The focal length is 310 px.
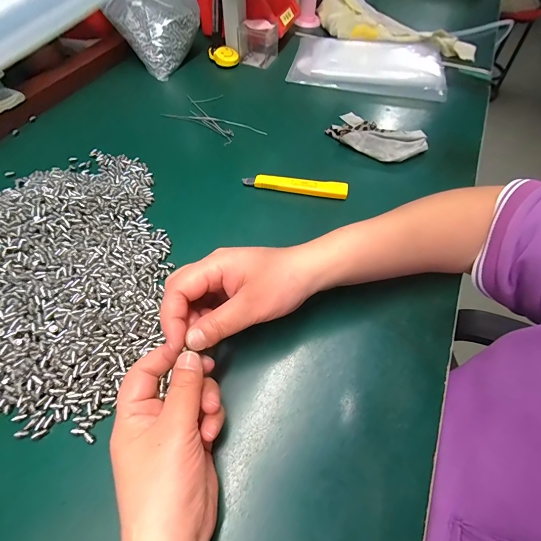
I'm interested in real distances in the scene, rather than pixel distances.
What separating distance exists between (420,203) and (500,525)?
23.9 centimetres

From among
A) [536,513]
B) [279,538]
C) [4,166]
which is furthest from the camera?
[4,166]

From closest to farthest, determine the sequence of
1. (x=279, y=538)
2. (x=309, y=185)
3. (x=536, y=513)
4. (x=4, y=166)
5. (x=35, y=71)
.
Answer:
(x=536, y=513)
(x=279, y=538)
(x=309, y=185)
(x=4, y=166)
(x=35, y=71)

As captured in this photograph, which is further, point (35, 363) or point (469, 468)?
point (35, 363)

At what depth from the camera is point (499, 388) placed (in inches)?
8.91

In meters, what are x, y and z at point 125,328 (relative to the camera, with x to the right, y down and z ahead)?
(-0.130, 0.052, 0.274)

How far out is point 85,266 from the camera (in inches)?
12.05

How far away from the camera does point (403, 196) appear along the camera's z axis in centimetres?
40.0

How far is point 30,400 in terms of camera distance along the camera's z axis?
0.796 ft

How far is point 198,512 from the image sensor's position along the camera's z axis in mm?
171

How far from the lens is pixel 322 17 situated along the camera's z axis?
67.7 centimetres

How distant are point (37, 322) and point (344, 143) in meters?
0.418

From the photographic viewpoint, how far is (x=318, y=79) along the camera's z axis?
0.530 m

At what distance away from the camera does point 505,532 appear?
18.0cm

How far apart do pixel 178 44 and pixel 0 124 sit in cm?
30.3

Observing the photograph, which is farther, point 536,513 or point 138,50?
point 138,50

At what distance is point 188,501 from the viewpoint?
0.168 m

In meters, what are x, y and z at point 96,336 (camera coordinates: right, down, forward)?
(-0.153, 0.058, 0.269)

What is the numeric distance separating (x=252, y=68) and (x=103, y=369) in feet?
1.804

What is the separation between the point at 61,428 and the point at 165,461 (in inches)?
4.75

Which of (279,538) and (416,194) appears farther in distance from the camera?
(416,194)

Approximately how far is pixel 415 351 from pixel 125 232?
0.315 m

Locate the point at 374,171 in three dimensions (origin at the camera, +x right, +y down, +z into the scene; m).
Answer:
(0.138, -0.132, 0.406)
